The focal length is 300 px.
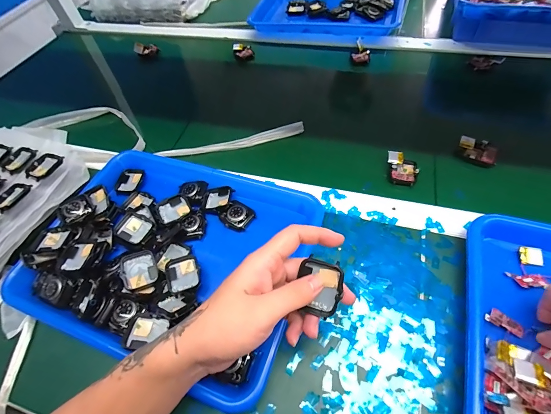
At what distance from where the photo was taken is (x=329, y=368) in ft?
0.985

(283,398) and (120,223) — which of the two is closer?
(283,398)

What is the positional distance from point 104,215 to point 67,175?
0.102 m

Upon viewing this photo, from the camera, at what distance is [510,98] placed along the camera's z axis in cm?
65.3

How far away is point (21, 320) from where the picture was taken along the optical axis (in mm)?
354

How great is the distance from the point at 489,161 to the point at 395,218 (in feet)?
0.555

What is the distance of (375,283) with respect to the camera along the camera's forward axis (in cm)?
34.2

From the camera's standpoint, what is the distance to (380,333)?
1.018ft

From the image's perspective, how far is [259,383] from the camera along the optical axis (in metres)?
0.275

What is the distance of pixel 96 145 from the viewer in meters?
0.540

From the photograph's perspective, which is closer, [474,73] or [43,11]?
[474,73]

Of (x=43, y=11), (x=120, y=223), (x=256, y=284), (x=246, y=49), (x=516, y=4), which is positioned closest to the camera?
(x=256, y=284)

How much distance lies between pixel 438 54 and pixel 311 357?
664 mm

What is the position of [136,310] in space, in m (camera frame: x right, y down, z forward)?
(-0.151, 0.113, 0.326)

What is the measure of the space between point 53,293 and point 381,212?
1.335 feet

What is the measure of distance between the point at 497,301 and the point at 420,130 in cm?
56.7

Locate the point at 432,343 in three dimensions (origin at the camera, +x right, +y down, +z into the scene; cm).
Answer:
(15.9, 13.8, 30.2)

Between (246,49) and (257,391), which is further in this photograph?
(246,49)

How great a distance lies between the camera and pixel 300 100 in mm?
637

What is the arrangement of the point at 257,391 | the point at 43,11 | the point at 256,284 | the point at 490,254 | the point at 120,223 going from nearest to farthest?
the point at 256,284
the point at 257,391
the point at 490,254
the point at 120,223
the point at 43,11

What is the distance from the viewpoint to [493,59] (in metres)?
0.535

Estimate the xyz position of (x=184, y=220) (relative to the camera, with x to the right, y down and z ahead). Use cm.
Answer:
(-11.9, 1.8, 39.2)

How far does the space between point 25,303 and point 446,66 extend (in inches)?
33.53
